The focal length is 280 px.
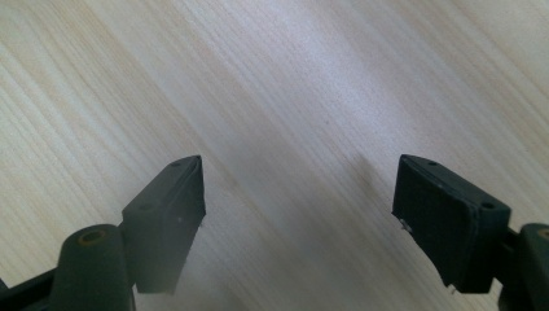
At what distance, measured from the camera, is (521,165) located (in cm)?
12.3

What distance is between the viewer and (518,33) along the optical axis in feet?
0.393

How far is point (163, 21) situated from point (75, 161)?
0.245ft

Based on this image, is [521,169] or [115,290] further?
[521,169]

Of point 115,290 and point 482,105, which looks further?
point 482,105

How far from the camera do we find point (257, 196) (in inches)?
4.99

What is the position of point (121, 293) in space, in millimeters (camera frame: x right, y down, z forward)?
(-27, 24, 49)

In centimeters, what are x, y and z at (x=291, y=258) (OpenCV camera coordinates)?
(0.8, 4.7, 12.8)

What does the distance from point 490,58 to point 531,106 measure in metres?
0.028

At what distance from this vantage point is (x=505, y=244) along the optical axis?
0.064 meters

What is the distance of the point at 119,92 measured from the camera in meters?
0.125

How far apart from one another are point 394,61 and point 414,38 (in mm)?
13

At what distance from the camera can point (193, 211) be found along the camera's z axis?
0.086m

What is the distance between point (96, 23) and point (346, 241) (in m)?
0.148

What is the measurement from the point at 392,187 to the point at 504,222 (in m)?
0.062

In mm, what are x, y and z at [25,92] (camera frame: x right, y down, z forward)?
(-112, -28, 126)

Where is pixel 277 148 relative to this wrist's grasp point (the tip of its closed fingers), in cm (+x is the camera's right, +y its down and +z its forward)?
(-0.7, -1.0, 1.3)

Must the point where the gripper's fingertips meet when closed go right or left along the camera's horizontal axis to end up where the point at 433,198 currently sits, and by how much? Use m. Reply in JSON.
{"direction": "right", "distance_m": 0.035}

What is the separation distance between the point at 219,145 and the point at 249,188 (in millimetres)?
23

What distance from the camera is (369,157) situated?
4.91 inches

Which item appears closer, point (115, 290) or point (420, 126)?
point (115, 290)

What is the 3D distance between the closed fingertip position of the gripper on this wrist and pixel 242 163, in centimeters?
2.7

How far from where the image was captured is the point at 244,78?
124 millimetres

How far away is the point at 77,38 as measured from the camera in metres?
0.124

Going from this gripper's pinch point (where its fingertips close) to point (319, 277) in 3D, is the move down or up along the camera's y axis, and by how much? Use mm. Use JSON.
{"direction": "down", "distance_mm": 49}
